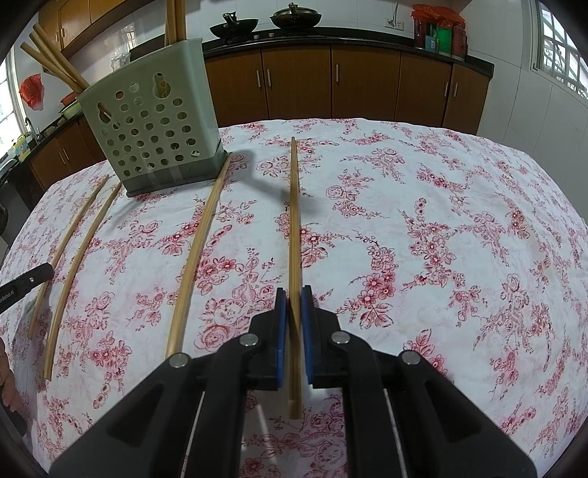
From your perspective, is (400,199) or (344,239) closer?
(344,239)

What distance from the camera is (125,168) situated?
19.4 centimetres

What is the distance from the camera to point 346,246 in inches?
6.09

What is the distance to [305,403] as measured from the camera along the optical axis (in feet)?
0.304

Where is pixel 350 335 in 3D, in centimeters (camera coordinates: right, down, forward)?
(2.1, 3.6, 7.8)

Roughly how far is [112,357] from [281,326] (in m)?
0.129

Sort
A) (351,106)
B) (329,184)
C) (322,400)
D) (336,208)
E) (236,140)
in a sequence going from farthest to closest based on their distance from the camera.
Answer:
1. (351,106)
2. (236,140)
3. (329,184)
4. (336,208)
5. (322,400)

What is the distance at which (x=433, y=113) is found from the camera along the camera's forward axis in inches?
44.93

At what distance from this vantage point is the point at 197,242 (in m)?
0.163

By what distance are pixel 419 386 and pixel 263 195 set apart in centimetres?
18.1

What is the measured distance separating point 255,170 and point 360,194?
10.7 centimetres

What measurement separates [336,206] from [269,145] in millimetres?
131

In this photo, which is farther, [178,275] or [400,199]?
[400,199]

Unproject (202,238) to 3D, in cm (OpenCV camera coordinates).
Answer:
(-7.1, 0.0, 16.6)

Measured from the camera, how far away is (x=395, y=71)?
971 millimetres

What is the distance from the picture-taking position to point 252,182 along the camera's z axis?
0.692 feet

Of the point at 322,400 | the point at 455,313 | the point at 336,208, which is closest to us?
the point at 322,400

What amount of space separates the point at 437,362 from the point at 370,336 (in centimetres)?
4.5

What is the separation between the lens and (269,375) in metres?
0.061

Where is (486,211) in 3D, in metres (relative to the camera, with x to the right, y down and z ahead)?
(0.198, -0.029, 0.172)

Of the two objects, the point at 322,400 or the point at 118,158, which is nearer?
the point at 322,400

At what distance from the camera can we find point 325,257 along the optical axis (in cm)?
15.1

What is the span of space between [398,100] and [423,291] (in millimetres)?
1447
